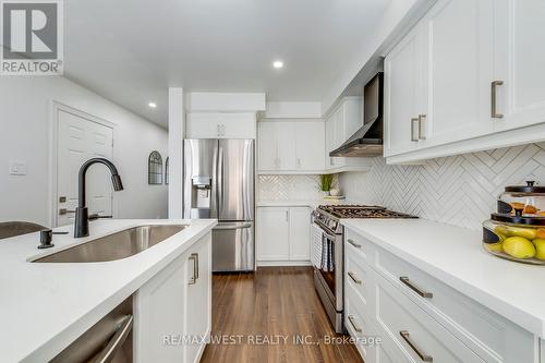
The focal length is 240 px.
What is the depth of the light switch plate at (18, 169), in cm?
235.4
